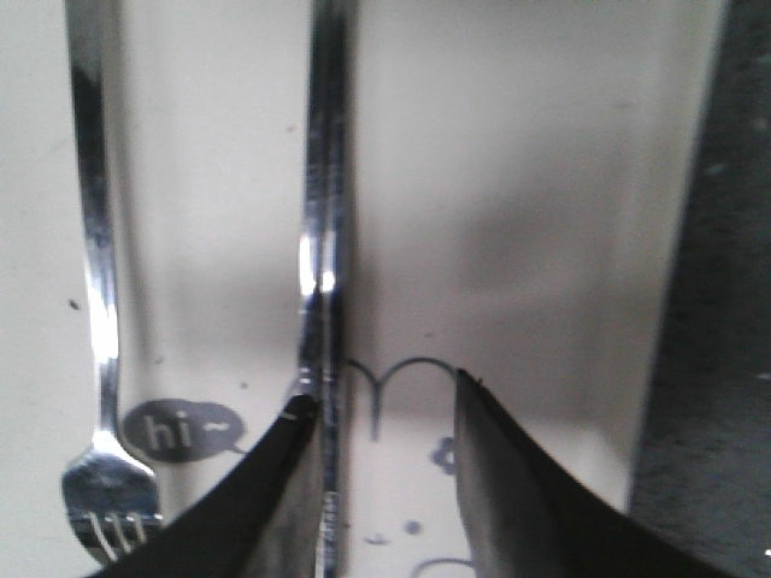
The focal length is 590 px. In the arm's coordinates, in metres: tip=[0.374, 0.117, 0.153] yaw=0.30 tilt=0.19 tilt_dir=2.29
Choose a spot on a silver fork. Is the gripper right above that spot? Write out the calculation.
Silver fork: at (109, 487)
Spot straight below the gripper: (406, 375)
Error right in the image ≈ -0.072 m
Error up in the image ≈ -0.023 m
Image right, in the arm's axes = (cos(yaw), sin(yaw)) = (cos(0.30), sin(0.30)) = (0.955, 0.296)
Image up, in the arm's axes = (-sin(yaw), cos(yaw)) = (-0.296, 0.955)
Move = error right × image right + error up × image up = -0.072 × (0.955, 0.296) + (-0.023) × (-0.296, 0.955) = (-0.062, -0.043) m
Target = tip + move = (0.374, 0.117) + (-0.062, -0.043) = (0.312, 0.074) m
Distance to move = √((-0.062)² + (-0.043)²) = 0.075 m
Lined up (within 0.02 m)? 0.075 ≥ 0.02, so no
